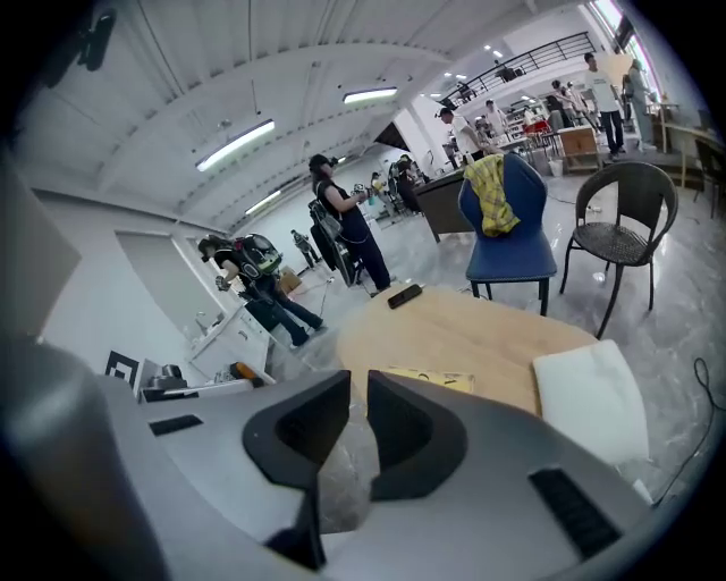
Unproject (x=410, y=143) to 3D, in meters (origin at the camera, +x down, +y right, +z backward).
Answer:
(-3.873, 1.261, -3.751)

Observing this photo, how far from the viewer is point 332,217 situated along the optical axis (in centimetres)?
136.3

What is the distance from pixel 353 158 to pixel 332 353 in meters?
5.51

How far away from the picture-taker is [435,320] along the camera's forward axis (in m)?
0.56

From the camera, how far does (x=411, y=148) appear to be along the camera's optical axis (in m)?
3.82

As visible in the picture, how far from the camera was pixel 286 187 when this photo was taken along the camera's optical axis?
4321mm

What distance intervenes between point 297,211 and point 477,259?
502.5 centimetres

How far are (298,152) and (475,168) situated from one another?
14.146 ft

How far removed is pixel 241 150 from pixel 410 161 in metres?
3.50

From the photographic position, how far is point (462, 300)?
1.815ft

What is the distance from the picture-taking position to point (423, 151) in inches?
150.00

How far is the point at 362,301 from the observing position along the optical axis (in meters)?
1.94

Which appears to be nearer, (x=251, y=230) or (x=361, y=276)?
(x=361, y=276)

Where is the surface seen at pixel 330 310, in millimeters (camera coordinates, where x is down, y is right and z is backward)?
(305, -427, -2211)

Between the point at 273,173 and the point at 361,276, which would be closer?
the point at 361,276

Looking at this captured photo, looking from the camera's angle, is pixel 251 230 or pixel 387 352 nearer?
pixel 387 352

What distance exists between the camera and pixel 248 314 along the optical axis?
203.5 centimetres
